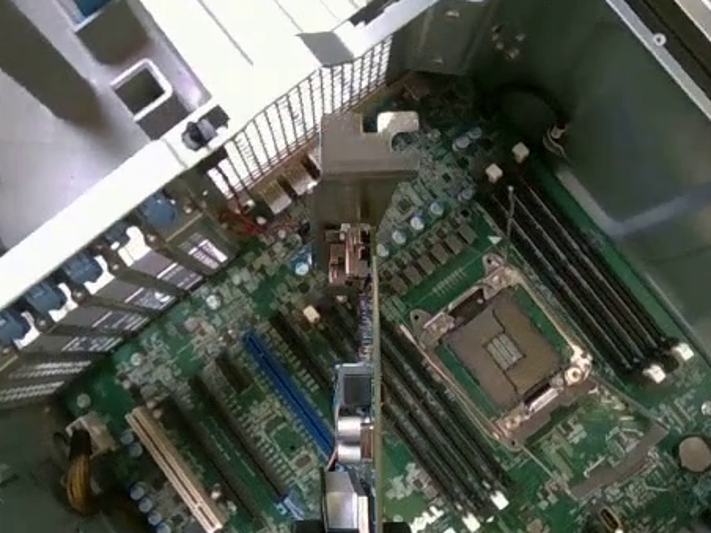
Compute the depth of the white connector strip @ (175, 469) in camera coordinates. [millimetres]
Roughly 346 millimetres.
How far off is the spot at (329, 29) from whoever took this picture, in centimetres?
That's 25.5 centimetres.
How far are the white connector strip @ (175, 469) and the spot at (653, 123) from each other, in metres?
0.299 metres
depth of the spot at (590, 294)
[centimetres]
The camera is 37.9 centimetres from the spot at (590, 294).
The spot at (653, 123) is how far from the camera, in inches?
Depth: 10.9 inches.
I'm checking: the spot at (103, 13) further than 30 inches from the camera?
no
